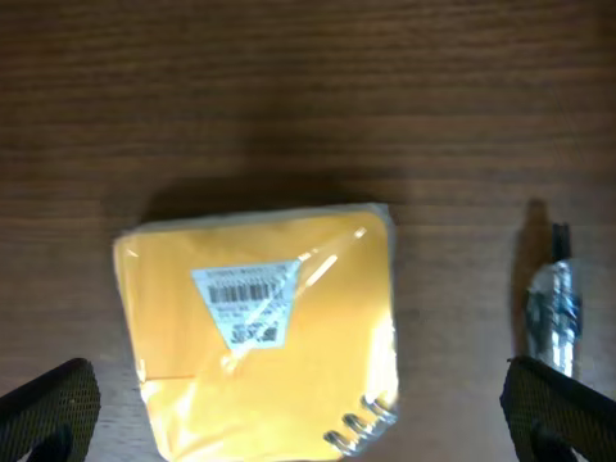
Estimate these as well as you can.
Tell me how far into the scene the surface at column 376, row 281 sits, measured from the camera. 0.120m
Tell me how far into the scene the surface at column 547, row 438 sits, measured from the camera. 0.081m
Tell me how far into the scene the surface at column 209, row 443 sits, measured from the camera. 0.135m
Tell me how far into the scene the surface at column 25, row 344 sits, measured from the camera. 0.157m
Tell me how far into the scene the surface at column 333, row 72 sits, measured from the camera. 0.119m
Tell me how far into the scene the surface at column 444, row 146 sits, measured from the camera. 0.121m
